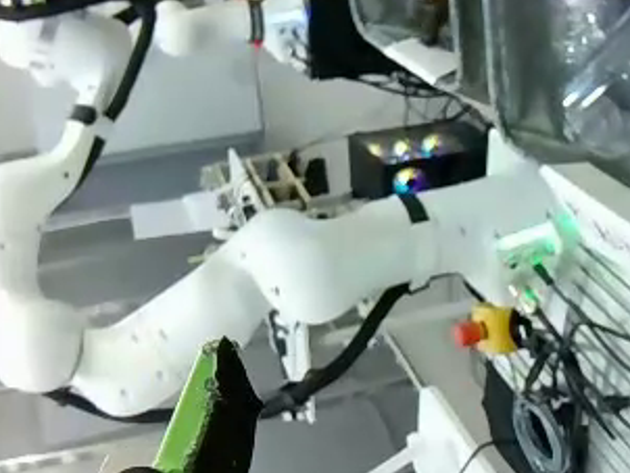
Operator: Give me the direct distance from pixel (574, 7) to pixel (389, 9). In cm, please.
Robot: 34.1 centimetres
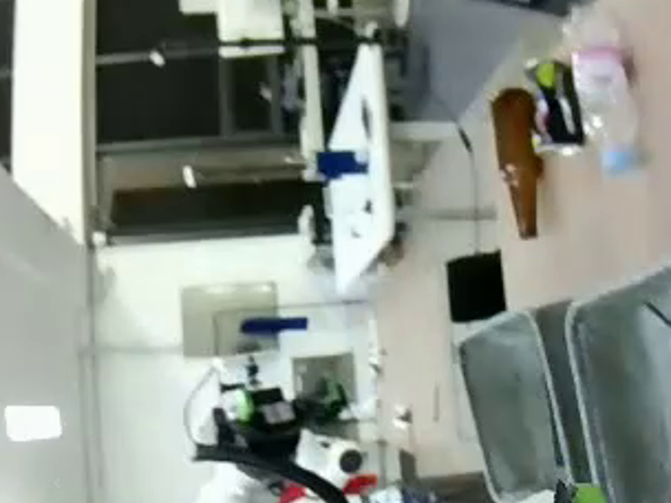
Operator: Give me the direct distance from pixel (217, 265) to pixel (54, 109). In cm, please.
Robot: 153.5 centimetres
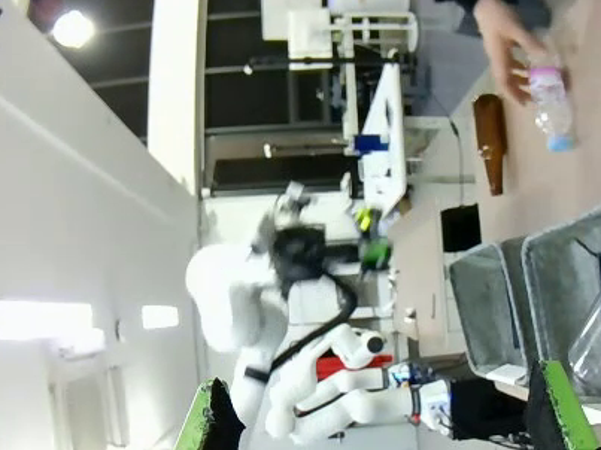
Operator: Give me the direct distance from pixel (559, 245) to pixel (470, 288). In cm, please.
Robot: 31.1 centimetres
